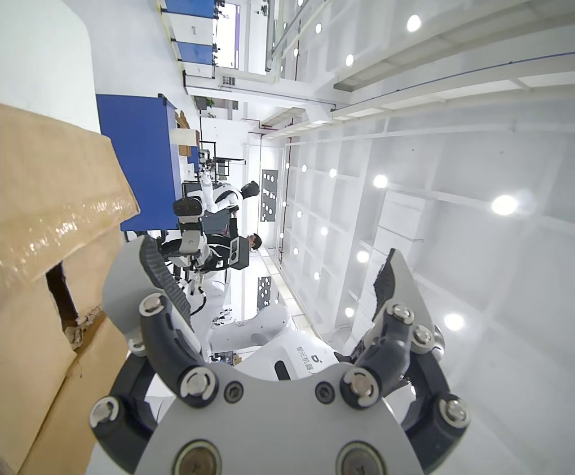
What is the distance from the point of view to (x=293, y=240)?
10874mm

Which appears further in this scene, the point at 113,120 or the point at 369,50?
the point at 369,50

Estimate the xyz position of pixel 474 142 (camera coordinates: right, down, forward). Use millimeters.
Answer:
(4415, -2288, 4598)

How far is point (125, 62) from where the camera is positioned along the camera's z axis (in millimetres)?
2272

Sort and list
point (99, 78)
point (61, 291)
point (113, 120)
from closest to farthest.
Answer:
1. point (61, 291)
2. point (113, 120)
3. point (99, 78)

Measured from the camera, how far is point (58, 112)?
1.344ft

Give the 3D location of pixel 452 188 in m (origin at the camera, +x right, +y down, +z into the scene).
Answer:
(4.245, -1.336, 5.109)

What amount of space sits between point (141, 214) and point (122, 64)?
2357mm

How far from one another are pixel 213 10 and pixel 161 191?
4410 mm

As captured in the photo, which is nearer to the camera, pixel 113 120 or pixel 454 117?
pixel 113 120

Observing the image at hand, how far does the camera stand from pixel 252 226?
10.089 m

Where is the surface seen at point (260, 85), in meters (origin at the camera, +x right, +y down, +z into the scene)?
(-0.570, -4.713, 6.300)

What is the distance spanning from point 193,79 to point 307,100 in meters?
3.477

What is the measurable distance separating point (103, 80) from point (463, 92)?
19.961 ft

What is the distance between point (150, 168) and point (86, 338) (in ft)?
3.178

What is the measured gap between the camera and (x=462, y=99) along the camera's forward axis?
444.5cm

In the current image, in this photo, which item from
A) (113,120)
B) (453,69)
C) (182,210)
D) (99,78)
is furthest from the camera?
(453,69)

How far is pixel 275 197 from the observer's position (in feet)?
33.272

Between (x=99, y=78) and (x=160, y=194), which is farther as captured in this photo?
(x=99, y=78)

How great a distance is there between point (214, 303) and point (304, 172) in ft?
32.875

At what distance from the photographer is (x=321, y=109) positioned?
7.126m

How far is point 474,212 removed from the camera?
15.318 ft

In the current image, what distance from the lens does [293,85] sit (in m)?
6.614
